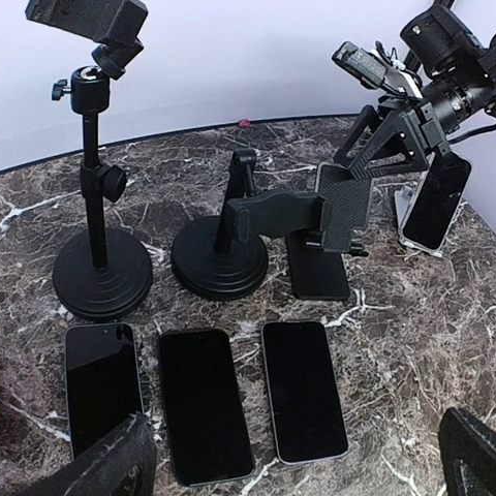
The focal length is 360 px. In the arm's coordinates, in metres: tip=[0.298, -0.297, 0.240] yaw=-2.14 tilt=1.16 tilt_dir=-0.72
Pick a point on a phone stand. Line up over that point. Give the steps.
Phone stand: at (103, 268)
Spot straight below the gripper: (218, 478)
Error right in the image ~ -0.140 m
Error up in the image ~ 0.183 m
Image right, in the arm's axes = (cos(yaw), sin(yaw)) = (cos(-2.14), sin(-2.14)) = (-0.539, -0.842)
Image up, in the arm's axes = (-sin(yaw), cos(yaw)) = (0.842, -0.539)
Move = error right * image right + error up * image up = -0.140 * (-0.539, -0.842) + 0.183 * (0.842, -0.539) = (0.230, 0.019) m
Target = tip + move = (0.298, -0.297) + (0.230, 0.019) = (0.528, -0.278) m
Length of the move = sqrt(0.230**2 + 0.019**2) = 0.231 m
Lined up before moving (within 0.02 m)? 0.231 >= 0.02, so no
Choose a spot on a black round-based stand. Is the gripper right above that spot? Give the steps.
Black round-based stand: at (218, 276)
Spot straight below the gripper: (218, 478)
Error right in the image ~ -0.019 m
Error up in the image ~ 0.202 m
Image right, in the arm's axes = (cos(yaw), sin(yaw)) = (cos(-2.14), sin(-2.14)) = (-0.539, -0.842)
Image up, in the arm's axes = (-sin(yaw), cos(yaw)) = (0.842, -0.539)
Move = error right * image right + error up * image up = -0.019 * (-0.539, -0.842) + 0.202 * (0.842, -0.539) = (0.180, -0.093) m
Target = tip + move = (0.298, -0.297) + (0.180, -0.093) = (0.478, -0.390) m
Length of the move = sqrt(0.180**2 + (-0.093)**2) = 0.203 m
Lined up (within 0.02 m)? 0.203 >= 0.02, so no
